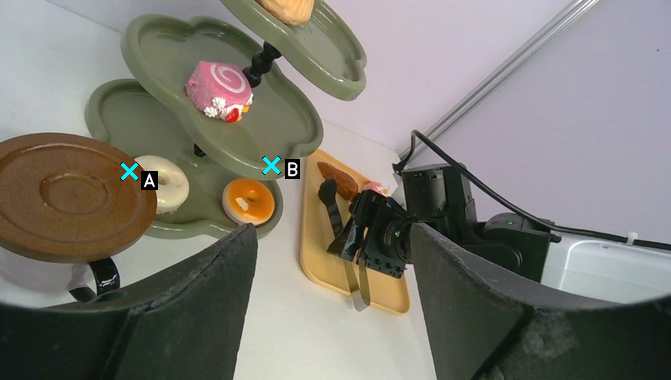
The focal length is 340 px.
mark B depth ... 35 centimetres.
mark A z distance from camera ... 28 centimetres.
